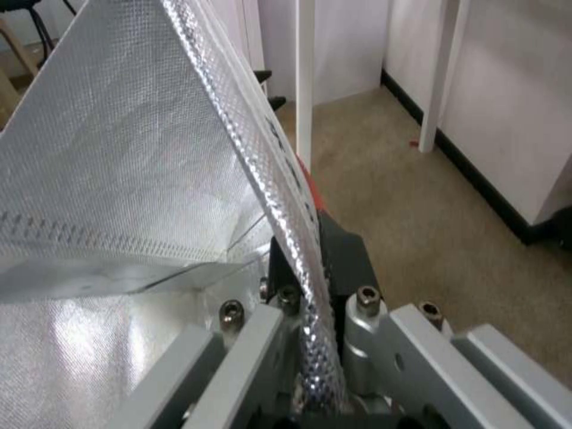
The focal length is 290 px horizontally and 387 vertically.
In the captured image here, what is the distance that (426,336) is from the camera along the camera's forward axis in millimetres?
73

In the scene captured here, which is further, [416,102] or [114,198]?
[416,102]

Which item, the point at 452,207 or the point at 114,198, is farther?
the point at 452,207

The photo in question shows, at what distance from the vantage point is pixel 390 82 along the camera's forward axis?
1.460m

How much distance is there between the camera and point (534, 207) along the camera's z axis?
85.1 centimetres

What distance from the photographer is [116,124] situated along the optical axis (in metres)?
0.169

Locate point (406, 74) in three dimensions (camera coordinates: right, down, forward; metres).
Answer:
(0.555, -0.495, 1.336)

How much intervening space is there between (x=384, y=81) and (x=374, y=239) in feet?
2.749

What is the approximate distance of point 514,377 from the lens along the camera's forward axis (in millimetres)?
65

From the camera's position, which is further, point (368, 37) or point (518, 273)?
point (368, 37)

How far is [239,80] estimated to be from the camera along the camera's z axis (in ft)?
0.347

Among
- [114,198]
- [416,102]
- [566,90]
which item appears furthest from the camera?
[416,102]

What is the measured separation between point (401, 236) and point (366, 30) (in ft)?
2.631

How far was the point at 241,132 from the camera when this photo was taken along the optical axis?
0.301 ft

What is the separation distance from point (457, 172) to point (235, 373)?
1.236 m

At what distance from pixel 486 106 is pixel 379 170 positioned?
0.383 meters

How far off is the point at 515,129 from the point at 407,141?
0.416 meters

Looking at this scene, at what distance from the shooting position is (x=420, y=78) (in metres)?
1.253

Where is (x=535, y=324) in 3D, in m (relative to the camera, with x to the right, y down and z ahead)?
(0.666, 0.220, 0.762)

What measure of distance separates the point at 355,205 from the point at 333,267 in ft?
3.251

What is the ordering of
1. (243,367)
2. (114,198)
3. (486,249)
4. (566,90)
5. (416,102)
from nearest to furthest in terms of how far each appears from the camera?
(243,367) < (114,198) < (566,90) < (486,249) < (416,102)

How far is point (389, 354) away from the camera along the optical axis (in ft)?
0.266

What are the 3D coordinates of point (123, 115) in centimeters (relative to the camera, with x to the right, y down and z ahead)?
(-9.8, -4.4, 16.8)
